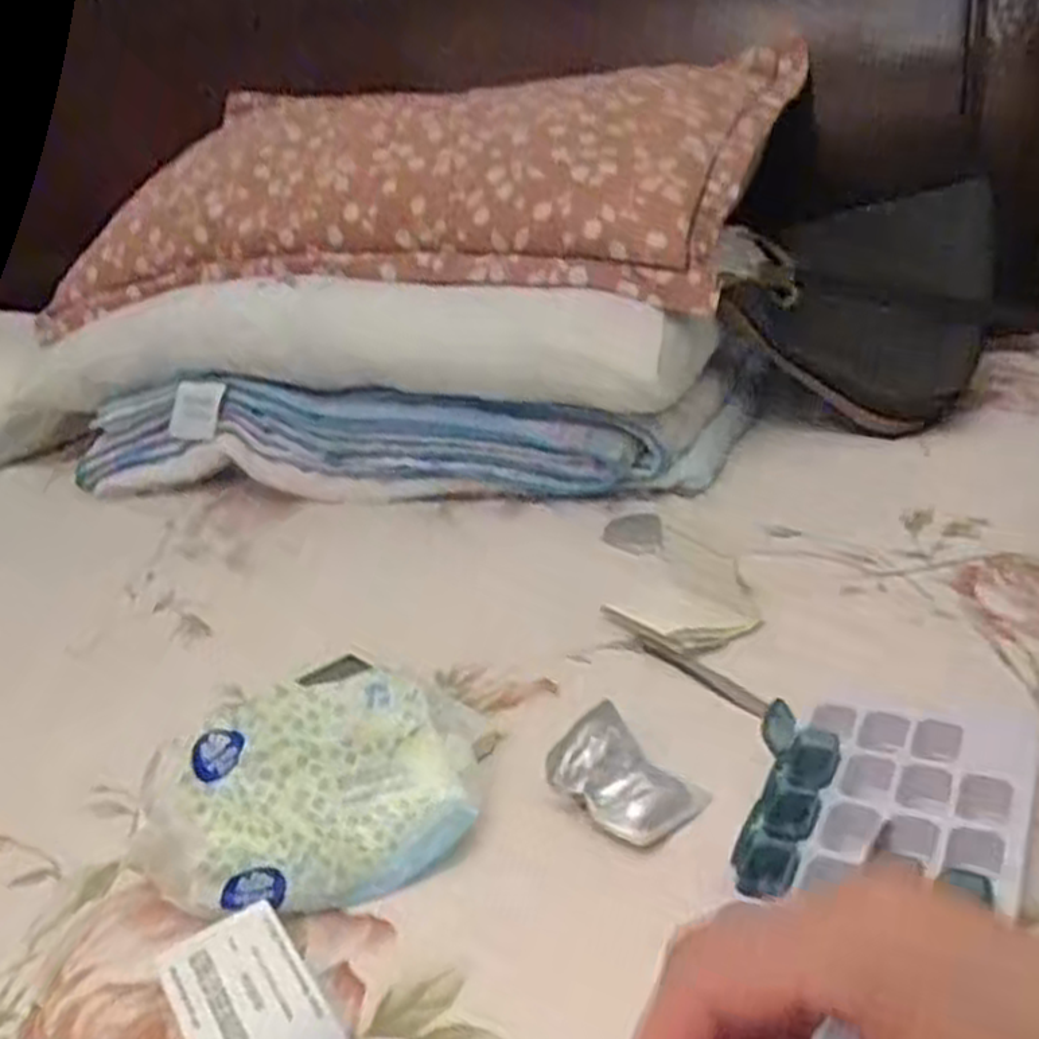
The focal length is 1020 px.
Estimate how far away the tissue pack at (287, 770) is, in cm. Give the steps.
Edges: (131, 852), (480, 736)
Physical size: about 16.5 cm
Size in the image = sqrt((480 - 131)^2 + (852 - 736)^2) = 368 px
Depth = focal length * physical size / size in the image = 1020 * 16.5 / 368 = 45.7 cm
